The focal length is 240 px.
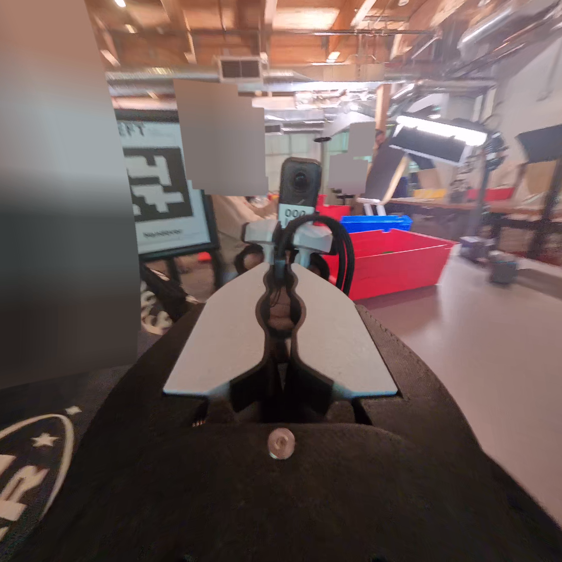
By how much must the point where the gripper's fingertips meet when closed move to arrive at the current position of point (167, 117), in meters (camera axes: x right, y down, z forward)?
(-0.239, -0.338, 0.354)

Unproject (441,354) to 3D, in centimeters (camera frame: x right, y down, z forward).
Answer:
(23.7, 10.9, 34.9)

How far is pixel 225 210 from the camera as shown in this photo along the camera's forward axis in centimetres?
98.8

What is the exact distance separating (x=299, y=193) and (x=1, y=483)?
0.995ft

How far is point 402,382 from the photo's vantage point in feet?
0.219

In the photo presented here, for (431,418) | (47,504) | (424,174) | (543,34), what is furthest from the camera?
(543,34)

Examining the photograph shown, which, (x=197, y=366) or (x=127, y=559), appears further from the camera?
(x=197, y=366)

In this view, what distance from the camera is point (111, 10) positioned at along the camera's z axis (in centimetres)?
330.2

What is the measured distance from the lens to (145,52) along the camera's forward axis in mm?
3998

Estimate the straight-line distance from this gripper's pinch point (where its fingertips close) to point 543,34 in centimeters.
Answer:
621.4

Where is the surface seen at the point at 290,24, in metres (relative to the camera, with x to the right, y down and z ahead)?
(0.160, -4.173, 3.839)

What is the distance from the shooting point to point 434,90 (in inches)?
168.93

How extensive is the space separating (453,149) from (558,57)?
18.022 feet

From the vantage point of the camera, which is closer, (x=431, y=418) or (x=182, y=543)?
(x=182, y=543)

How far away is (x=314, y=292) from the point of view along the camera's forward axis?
102 millimetres

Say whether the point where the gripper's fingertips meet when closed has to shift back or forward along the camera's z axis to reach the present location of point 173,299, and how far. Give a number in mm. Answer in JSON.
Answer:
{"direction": "forward", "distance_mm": 216}

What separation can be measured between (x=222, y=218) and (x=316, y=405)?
1016 millimetres

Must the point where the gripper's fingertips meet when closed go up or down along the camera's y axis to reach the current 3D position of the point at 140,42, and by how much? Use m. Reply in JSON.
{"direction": "up", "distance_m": 3.871}

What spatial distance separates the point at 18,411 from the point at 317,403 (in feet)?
0.686

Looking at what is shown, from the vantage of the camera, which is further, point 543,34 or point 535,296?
point 543,34

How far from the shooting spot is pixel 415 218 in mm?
3393

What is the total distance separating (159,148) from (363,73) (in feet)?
17.147

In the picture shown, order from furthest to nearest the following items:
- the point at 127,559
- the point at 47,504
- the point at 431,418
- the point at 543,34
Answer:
the point at 543,34, the point at 47,504, the point at 431,418, the point at 127,559

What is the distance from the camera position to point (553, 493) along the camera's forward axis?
0.193 m

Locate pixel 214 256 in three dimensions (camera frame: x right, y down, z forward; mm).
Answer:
(-311, -116, 1101)

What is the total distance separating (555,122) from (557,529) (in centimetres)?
595.4

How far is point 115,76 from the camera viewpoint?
3606 millimetres
